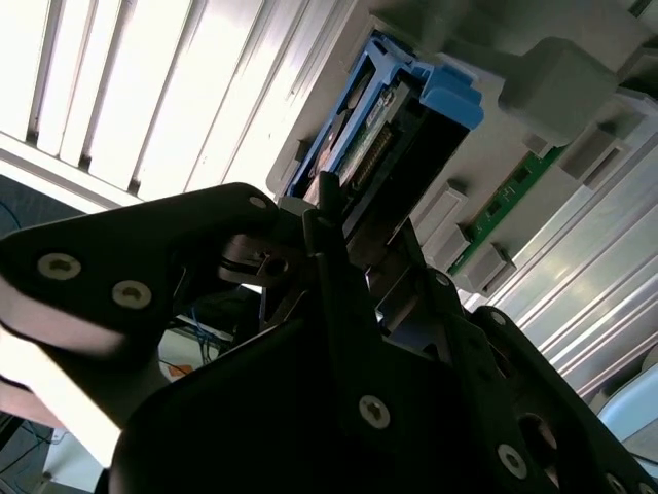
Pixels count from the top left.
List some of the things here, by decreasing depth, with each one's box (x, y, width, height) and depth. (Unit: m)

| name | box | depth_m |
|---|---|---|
| light blue plastic object | [598, 364, 60, 114] | 0.369 |
| green circuit board | [448, 147, 116, 128] | 0.279 |
| light blue plastic object | [286, 33, 197, 163] | 0.110 |

